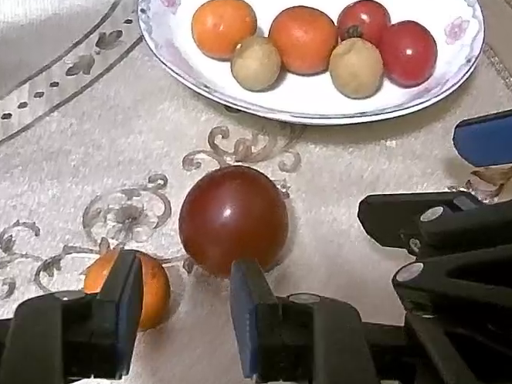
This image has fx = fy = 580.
When you look at this picture and think about how far things are from the camera, which would you say is nearer, the small orange at [223, 22] or the reddish-brown round fruit at [232, 214]?
The reddish-brown round fruit

I'd like to know the width of the small orange at [223, 22]. Answer in cm.
3.3 centimetres

What is the direct line distance between the small orange at [223, 22] and the reddish-brown round fruit at [232, 214]? Answer in cm.
11.4 centimetres

